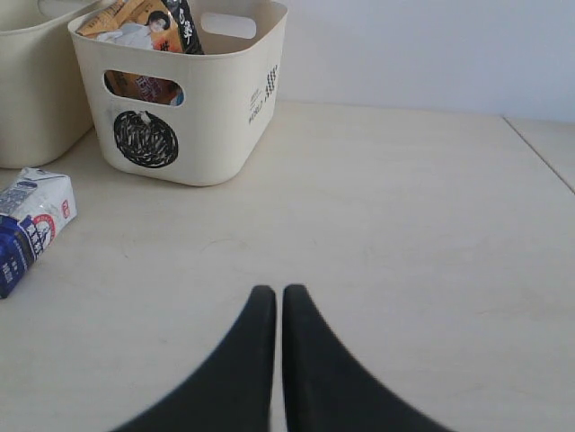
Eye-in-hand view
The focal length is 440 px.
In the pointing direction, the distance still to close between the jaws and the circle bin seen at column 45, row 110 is 34.8 centimetres.
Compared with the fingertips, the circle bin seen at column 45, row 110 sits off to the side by 23.5 centimetres left.
